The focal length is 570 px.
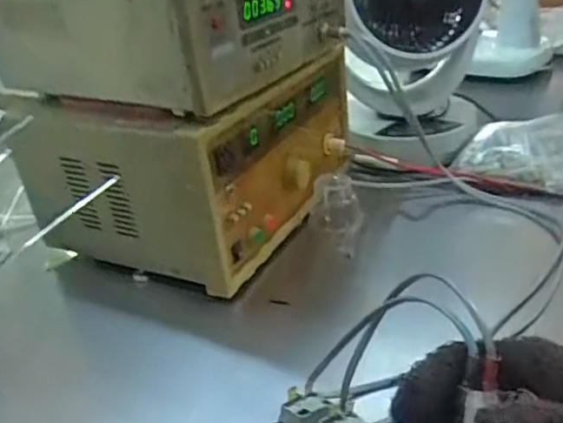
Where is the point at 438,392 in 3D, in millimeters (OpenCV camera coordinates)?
(76, 88, 272)

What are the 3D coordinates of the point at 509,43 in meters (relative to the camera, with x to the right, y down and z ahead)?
(0.391, -0.288, 0.954)

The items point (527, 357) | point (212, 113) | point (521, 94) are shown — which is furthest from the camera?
point (521, 94)

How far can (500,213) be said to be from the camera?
67.0 centimetres

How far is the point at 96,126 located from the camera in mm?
533

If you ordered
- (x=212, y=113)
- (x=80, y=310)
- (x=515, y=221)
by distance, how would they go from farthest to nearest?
(x=515, y=221) > (x=80, y=310) > (x=212, y=113)

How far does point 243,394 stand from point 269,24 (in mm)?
328

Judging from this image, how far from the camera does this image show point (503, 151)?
0.69 meters

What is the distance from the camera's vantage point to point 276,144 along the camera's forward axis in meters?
0.59

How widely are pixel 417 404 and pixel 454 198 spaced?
46.1 cm

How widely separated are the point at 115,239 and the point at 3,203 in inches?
8.93

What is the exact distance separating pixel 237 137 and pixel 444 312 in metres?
0.24

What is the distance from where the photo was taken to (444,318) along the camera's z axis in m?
0.50

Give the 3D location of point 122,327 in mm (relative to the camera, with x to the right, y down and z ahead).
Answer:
(-141, 103, 519)

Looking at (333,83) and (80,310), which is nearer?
(80,310)

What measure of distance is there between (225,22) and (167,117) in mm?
96

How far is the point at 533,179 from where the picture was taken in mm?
681

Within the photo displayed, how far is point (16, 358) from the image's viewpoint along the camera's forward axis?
1.735ft

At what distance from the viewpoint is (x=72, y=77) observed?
21.33 inches

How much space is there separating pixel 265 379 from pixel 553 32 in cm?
108.8

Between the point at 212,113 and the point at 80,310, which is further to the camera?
the point at 80,310

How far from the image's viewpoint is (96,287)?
63.3cm
